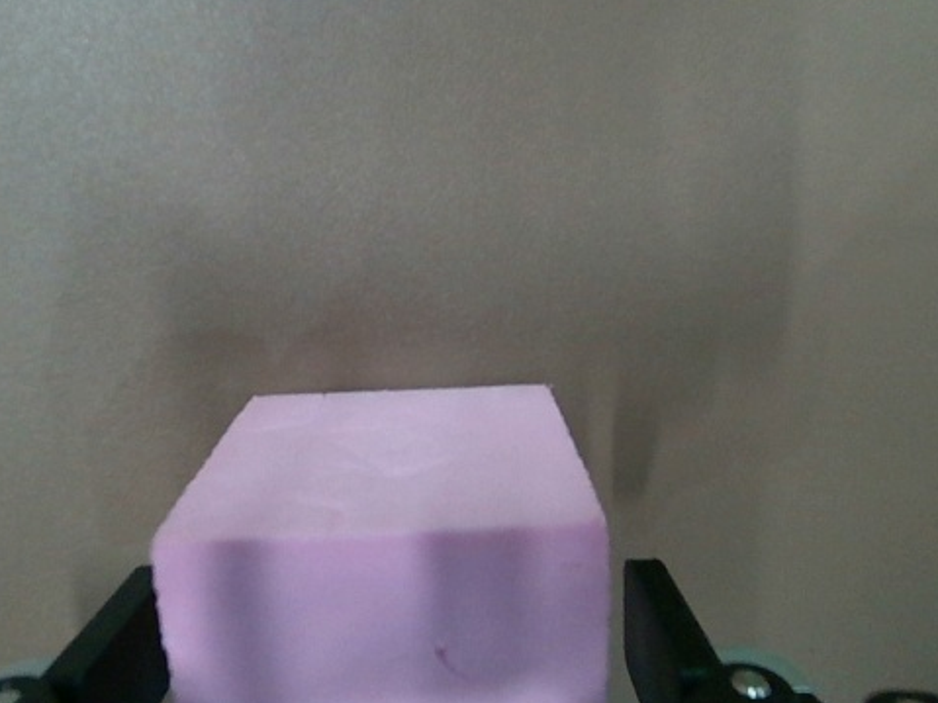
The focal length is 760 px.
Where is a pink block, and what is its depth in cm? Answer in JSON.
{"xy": [380, 564], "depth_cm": 10.7}
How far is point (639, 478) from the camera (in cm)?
18.2
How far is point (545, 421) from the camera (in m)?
0.147
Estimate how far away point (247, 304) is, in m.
0.157
